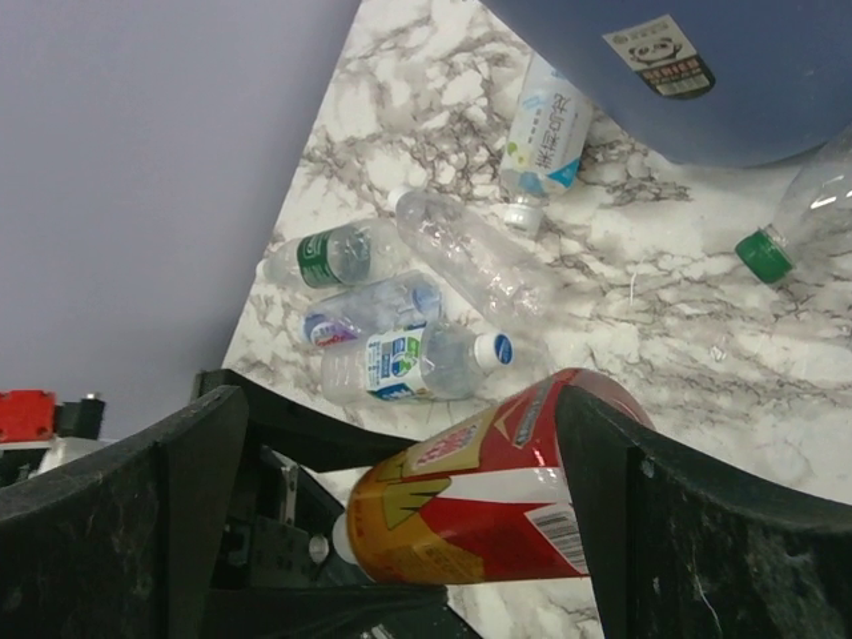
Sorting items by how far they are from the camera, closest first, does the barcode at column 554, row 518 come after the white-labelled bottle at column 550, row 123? No.
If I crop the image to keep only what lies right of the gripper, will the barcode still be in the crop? Yes.
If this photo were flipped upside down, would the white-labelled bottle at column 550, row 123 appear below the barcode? Yes.
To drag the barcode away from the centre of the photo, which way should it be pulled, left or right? Right.
